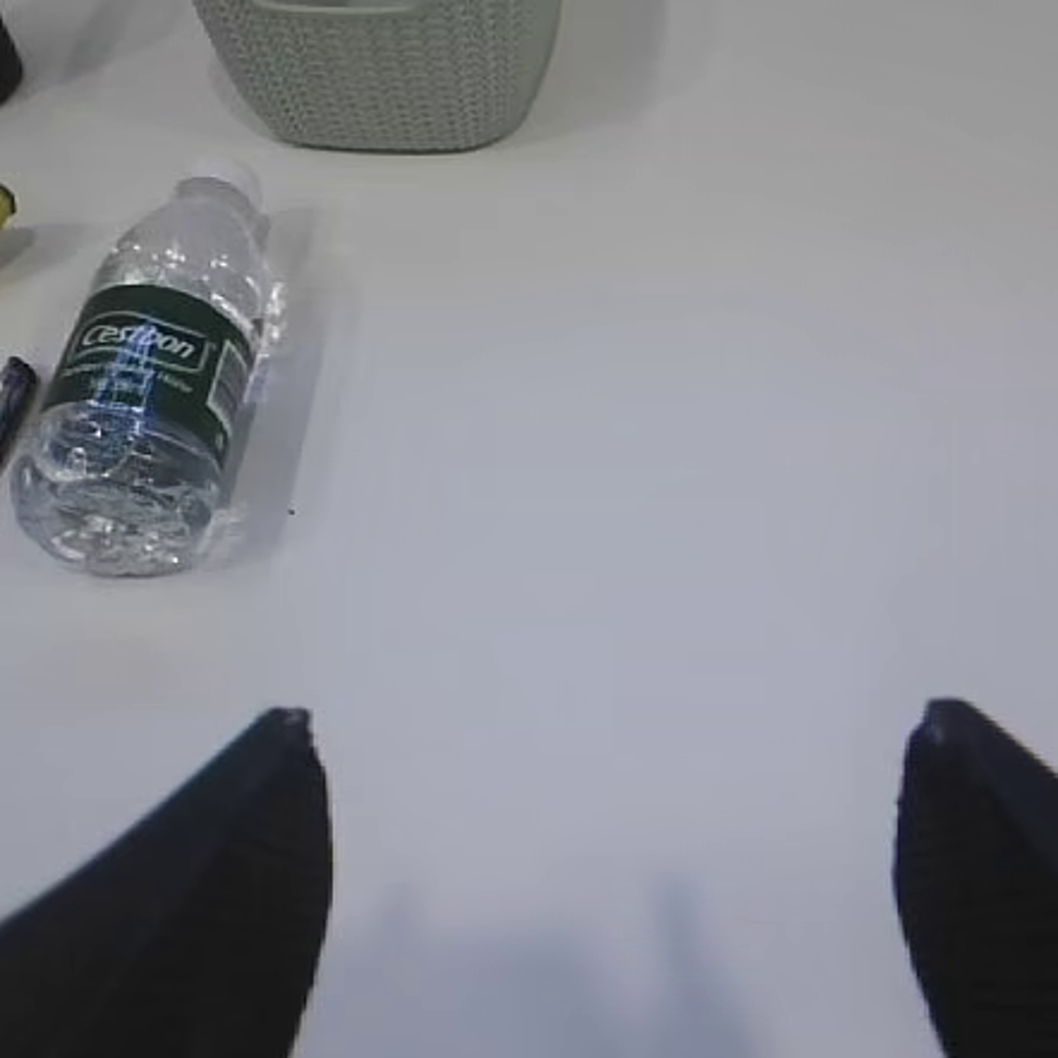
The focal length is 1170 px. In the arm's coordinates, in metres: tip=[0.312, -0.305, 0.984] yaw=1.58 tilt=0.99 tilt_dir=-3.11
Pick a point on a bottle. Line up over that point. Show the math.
Bottle: pixel (120, 463)
Spot straight below the gripper: (625, 1040)
Error right in the picture ≈ -0.152 m
Error up in the picture ≈ 0.161 m
Picture right, in the arm's axes = (cos(yaw), sin(yaw)) = (cos(1.58), sin(1.58)) = (-0.009, 1.000)
Picture up, in the arm's axes = (-sin(yaw), cos(yaw)) = (-1.000, -0.009)
Move = error right × picture right + error up × picture up = -0.152 × (-0.009, 1.000) + 0.161 × (-1.000, -0.009) = (-0.160, -0.153) m
Target = tip + move = (0.312, -0.305) + (-0.160, -0.153) = (0.152, -0.458) m
Length of the move = √((-0.160)² + (-0.153)²) = 0.221 m
Already lined up (within 0.02 m)? 0.221 ≥ 0.02, so no
